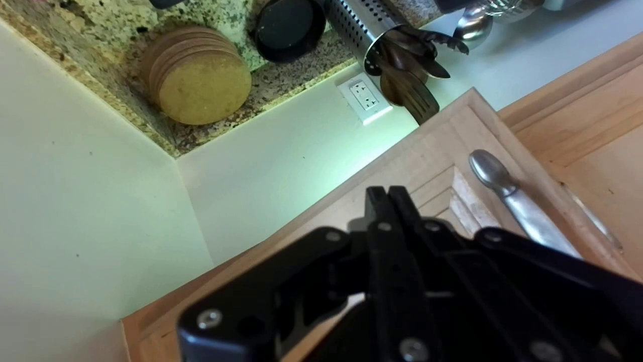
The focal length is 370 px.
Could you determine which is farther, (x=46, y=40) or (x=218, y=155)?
(x=218, y=155)

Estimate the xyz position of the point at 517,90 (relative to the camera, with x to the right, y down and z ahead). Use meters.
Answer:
(0.398, -0.187, 0.760)

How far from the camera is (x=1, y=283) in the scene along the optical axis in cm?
27.0

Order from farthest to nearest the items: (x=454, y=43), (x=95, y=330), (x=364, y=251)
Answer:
(x=454, y=43)
(x=95, y=330)
(x=364, y=251)

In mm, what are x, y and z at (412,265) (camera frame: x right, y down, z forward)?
(24, 22, 99)

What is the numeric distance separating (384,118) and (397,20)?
0.637ft

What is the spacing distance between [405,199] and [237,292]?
0.084 meters

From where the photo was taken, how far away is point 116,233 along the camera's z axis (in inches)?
17.54

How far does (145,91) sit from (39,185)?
0.415 meters

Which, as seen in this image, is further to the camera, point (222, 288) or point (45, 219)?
point (45, 219)

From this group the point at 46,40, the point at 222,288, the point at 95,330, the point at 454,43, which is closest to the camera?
the point at 222,288

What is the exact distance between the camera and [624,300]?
0.093 meters

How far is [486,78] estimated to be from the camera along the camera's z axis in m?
0.782

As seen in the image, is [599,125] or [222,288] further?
[599,125]

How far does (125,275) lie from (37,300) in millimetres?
128

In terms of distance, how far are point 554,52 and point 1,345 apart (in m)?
0.972

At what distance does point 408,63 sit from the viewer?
673 millimetres

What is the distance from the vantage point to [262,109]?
2.643ft

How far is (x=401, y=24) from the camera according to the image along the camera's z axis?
666 millimetres

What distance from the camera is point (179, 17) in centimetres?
64.5

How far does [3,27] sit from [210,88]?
303mm

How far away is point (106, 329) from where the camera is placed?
34.8 cm

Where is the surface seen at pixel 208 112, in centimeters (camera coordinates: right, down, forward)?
(-23.1, -13.7, 73.6)
